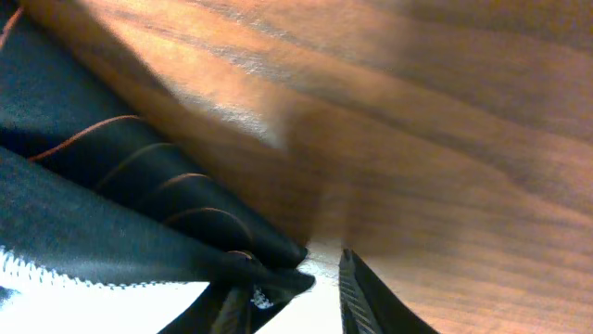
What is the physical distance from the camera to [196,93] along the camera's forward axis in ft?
0.329

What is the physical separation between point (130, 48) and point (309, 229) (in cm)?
8.6

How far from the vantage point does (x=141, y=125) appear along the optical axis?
0.098 metres

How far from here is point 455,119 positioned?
0.096 m

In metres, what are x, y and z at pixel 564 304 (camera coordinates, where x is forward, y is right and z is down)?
(0.101, 0.092, 0.047)

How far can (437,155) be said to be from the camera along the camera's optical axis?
0.098 m

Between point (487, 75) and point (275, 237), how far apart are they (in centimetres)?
8.5

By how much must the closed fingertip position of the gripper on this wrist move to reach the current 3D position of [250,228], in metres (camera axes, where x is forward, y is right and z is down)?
(0.004, -0.014, -0.014)

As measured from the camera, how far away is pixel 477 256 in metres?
0.101

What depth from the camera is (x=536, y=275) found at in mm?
101

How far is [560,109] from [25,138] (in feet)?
0.549

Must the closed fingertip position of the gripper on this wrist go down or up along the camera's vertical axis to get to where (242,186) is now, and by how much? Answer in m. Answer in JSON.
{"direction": "up", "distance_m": 0.028}

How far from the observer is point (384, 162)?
0.099 m

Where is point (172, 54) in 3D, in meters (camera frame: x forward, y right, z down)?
(0.099, -0.040, -0.037)

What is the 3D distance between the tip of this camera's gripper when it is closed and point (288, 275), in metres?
0.007

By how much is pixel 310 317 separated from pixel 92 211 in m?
0.080

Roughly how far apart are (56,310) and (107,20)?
0.342ft

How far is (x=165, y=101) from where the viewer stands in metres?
0.101

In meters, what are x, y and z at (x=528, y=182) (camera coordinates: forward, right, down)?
(0.097, 0.076, 0.005)

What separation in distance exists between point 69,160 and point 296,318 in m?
0.094

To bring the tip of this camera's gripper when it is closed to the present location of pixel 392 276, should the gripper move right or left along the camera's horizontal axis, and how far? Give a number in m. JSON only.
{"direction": "right", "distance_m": 0.035}

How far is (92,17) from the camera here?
0.099 meters
